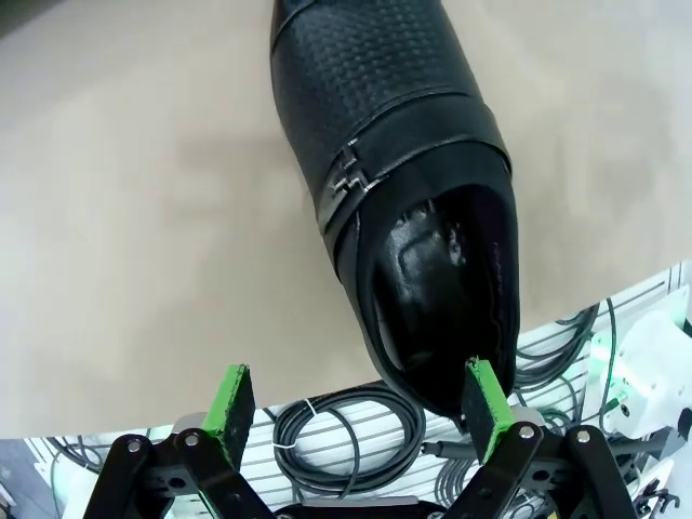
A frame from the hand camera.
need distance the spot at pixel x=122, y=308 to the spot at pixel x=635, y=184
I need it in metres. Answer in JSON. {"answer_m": 0.376}
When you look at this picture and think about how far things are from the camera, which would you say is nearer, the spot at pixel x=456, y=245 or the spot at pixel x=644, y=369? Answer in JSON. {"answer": "spot at pixel x=456, y=245"}
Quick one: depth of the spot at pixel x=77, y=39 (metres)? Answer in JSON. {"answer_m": 0.166}
